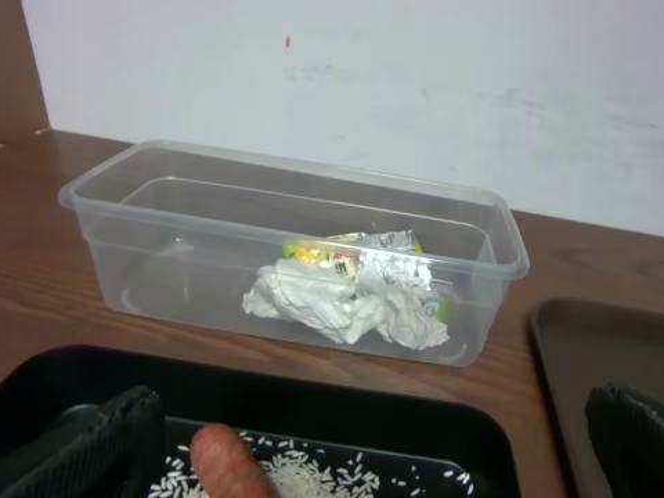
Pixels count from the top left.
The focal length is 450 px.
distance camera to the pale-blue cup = Not visible
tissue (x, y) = (331, 305)
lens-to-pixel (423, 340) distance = 322 mm
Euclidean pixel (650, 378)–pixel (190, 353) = 360 mm
